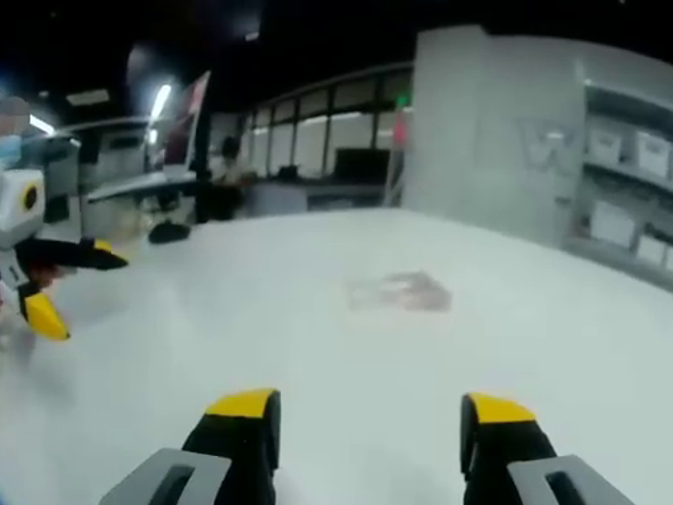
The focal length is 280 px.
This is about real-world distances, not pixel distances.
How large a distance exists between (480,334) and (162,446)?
310 millimetres

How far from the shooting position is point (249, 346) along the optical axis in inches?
9.35

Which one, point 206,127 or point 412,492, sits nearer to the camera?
point 412,492

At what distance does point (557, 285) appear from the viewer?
1.382 feet

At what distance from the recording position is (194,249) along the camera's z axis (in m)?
0.490

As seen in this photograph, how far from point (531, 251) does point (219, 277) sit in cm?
79.4

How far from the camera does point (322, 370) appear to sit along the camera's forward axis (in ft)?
0.704

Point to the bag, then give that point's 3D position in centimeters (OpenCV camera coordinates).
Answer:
(398, 292), at (8.2, 5.3, 36.6)

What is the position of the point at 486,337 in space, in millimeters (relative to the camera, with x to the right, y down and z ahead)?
(162, 92, 264)

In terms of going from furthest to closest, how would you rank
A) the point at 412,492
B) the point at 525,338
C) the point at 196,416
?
the point at 525,338 → the point at 196,416 → the point at 412,492

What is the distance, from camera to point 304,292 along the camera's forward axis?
353mm

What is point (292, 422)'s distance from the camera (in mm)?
160

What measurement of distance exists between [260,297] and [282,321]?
0.064 m

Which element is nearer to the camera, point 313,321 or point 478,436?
point 478,436

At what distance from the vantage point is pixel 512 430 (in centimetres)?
5.4

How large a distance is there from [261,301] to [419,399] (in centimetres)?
21.0

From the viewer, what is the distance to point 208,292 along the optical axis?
33.3 cm

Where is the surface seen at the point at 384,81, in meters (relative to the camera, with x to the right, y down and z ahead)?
(0.546, -2.120, 2.974)
